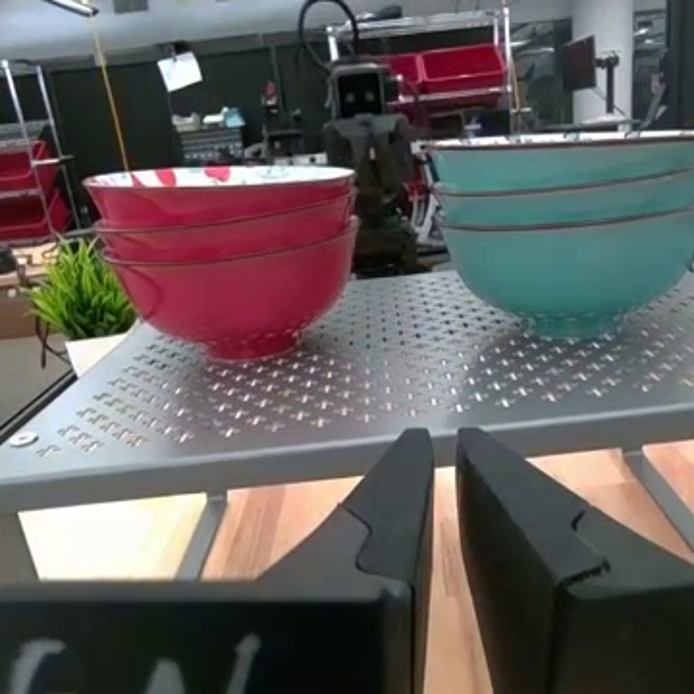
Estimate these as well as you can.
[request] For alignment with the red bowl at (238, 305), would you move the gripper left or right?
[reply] Confirmed: left.
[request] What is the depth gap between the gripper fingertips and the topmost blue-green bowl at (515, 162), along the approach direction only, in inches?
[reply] I'd say 5.3 in.
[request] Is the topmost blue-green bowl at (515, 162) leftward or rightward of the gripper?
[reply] Right.
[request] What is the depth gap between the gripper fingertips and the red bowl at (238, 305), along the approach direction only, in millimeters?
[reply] It's 147 mm.
